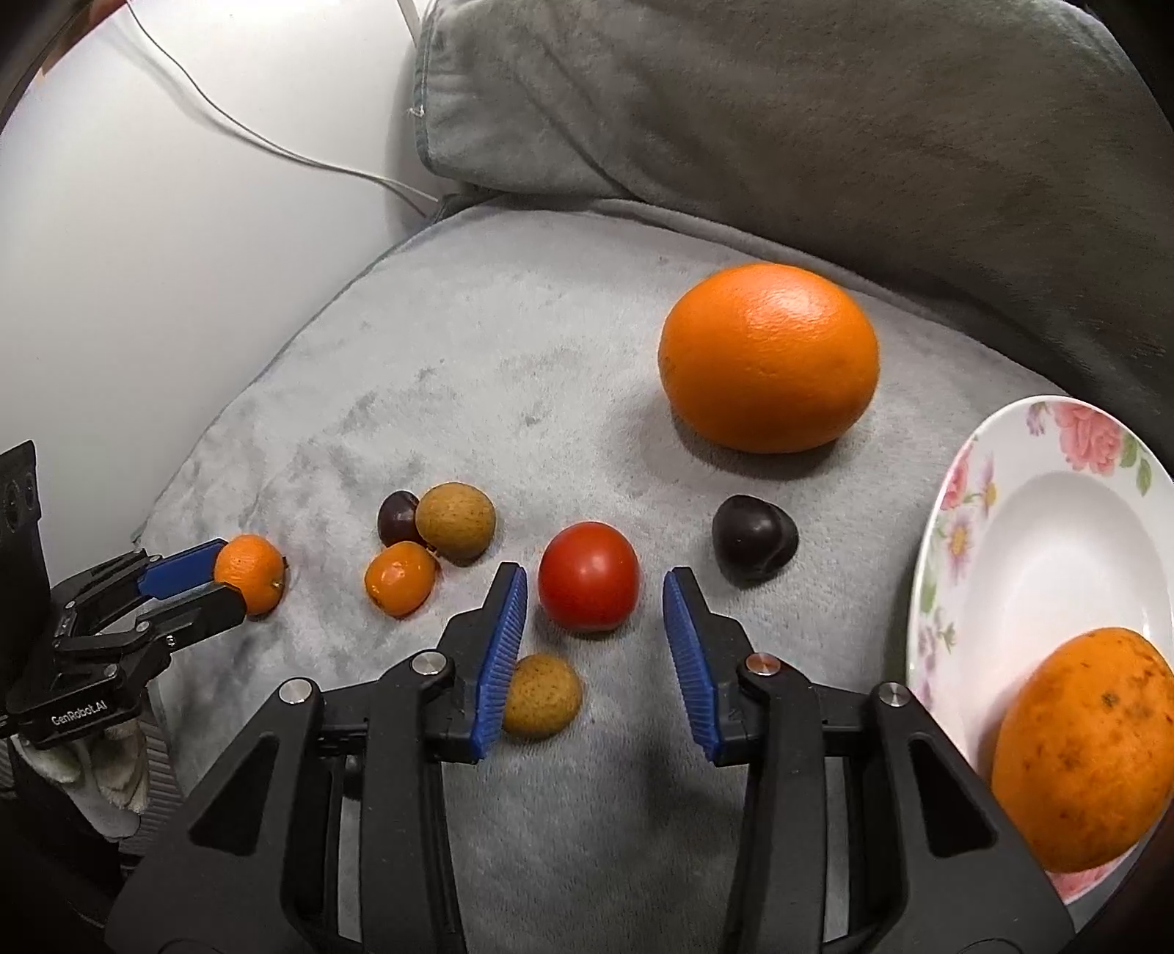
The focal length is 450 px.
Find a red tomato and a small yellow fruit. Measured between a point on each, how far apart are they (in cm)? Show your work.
Red tomato: pixel (588, 571), depth ≈ 12.2 cm
Small yellow fruit: pixel (544, 700), depth ≈ 10.8 cm
Offset in the image plane ≈ 3.6 cm
Depth offset = 12.2 − 10.8 = 1.4 cm
Distance = √(offset in the image plane² + depth offset²) = √(3.6² + 1.4²) = 3.9 cm
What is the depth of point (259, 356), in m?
0.300
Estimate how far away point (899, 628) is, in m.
0.109
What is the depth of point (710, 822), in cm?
9.2
